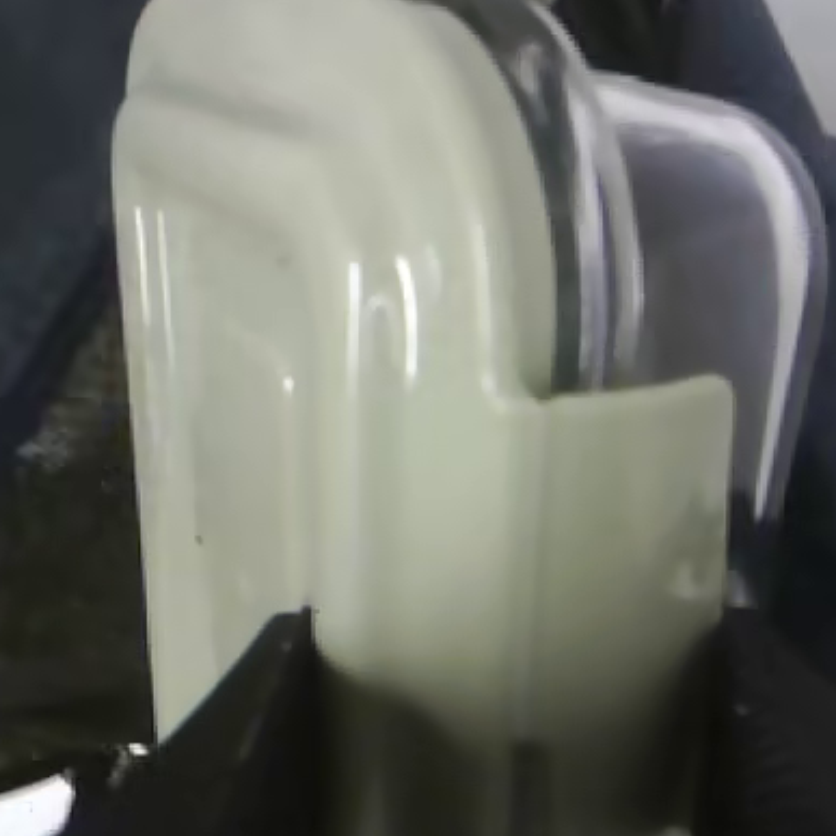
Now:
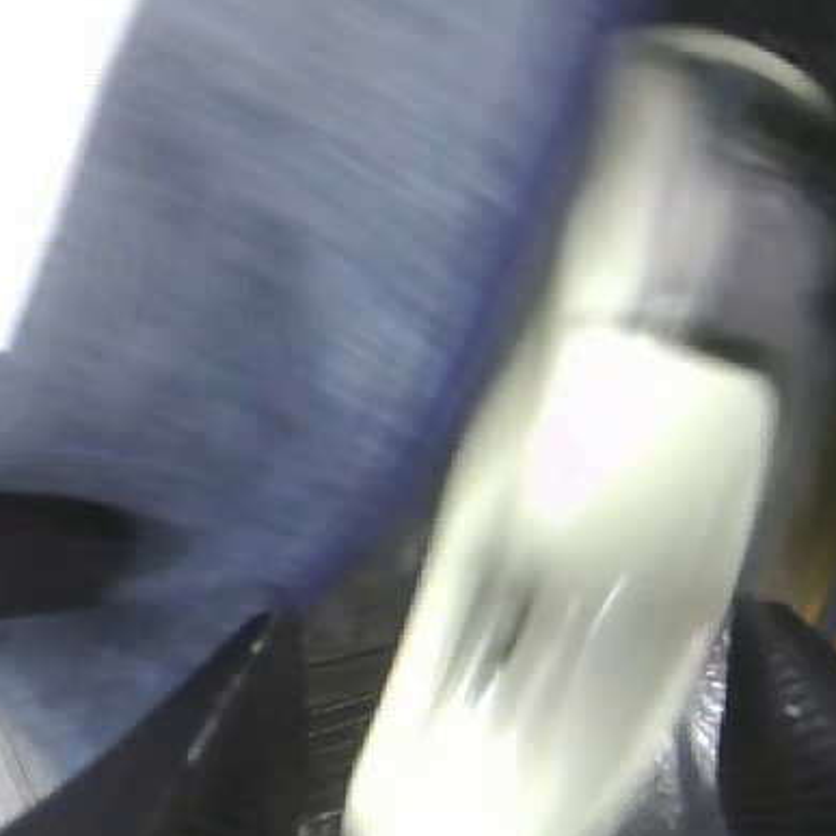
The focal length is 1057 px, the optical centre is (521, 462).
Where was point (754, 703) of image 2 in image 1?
on the gripper
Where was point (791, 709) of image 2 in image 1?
on the gripper
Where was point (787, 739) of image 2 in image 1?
on the gripper
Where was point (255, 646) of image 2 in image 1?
on the gripper
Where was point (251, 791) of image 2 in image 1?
on the gripper
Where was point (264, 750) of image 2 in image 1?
on the gripper
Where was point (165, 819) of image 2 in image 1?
on the gripper
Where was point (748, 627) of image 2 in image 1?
on the gripper
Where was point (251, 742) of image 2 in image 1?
on the gripper
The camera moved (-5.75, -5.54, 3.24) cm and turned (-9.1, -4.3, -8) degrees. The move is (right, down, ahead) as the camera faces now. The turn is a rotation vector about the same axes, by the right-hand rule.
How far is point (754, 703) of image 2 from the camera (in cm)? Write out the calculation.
Match in image 1: it moves with the camera, so can't triangulate
Depth: about 10.6 cm
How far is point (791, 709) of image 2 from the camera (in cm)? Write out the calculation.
Match in image 1: it moves with the camera, so can't triangulate
Depth: about 9.6 cm
